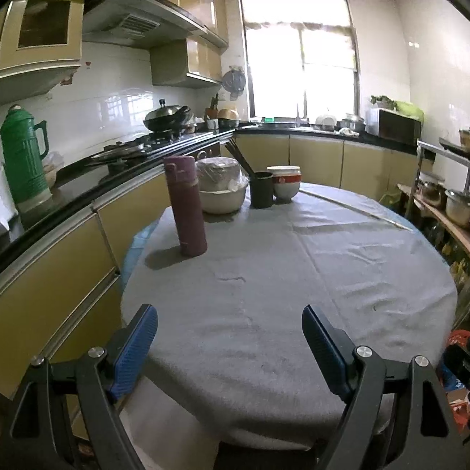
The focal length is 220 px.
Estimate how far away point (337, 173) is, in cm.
150.3
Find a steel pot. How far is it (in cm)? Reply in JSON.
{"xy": [165, 118], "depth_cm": 111.5}
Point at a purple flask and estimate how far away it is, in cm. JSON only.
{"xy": [179, 167], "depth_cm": 38.7}
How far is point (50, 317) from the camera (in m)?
0.40
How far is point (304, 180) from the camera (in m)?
1.63
